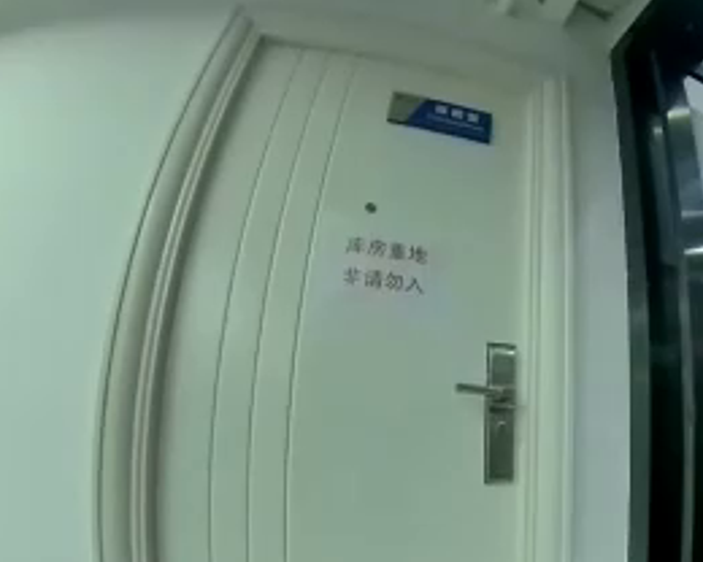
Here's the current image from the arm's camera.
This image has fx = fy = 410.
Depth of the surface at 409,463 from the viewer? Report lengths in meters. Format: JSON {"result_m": 0.832}
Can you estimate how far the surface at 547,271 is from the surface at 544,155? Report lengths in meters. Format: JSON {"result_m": 0.399}
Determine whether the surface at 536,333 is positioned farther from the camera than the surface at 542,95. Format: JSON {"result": false}
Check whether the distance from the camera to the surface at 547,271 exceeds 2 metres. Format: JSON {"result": false}
